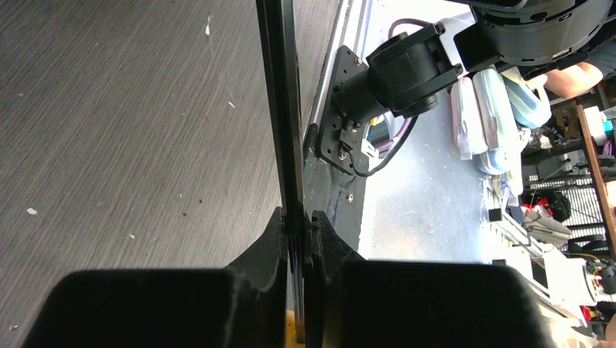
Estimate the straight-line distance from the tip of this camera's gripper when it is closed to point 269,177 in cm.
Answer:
19.0

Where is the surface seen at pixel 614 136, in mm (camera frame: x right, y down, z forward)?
(2133, -265, 2165)

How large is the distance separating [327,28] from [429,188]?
31.8 centimetres

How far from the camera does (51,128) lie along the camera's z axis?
0.724 feet

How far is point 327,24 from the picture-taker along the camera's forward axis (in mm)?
476

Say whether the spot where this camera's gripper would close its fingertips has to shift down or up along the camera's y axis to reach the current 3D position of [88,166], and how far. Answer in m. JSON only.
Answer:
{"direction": "up", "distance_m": 0.025}

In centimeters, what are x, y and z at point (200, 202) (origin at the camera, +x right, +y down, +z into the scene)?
(-9.5, 2.5, 27.9)

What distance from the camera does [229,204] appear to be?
297 mm

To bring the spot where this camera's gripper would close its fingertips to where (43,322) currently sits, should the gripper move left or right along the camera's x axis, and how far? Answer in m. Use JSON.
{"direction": "left", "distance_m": 0.022}

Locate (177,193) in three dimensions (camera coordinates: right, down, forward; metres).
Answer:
(-0.112, 0.017, 0.268)

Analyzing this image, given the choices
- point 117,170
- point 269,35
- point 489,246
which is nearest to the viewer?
point 269,35

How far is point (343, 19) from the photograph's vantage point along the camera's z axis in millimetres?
506

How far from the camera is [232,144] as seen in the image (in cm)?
31.5

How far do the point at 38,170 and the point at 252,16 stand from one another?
10.85 inches

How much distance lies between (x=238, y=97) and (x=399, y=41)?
0.180 m

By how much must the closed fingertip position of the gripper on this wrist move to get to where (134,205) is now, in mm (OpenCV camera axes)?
(-132, 6, 94)

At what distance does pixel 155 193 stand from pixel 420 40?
295 mm

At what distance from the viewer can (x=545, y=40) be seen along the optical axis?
0.527 feet

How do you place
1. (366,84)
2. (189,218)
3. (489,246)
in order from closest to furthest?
(189,218), (366,84), (489,246)

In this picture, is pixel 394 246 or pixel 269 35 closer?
pixel 269 35

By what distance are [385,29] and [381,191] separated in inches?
12.91

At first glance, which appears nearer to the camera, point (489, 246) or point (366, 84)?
point (366, 84)

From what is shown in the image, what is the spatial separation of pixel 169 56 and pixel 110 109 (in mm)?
79

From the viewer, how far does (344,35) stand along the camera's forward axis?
49.4cm

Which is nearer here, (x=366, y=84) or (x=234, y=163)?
(x=234, y=163)

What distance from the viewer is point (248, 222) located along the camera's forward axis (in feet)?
1.001

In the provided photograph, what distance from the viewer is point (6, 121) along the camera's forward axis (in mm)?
206
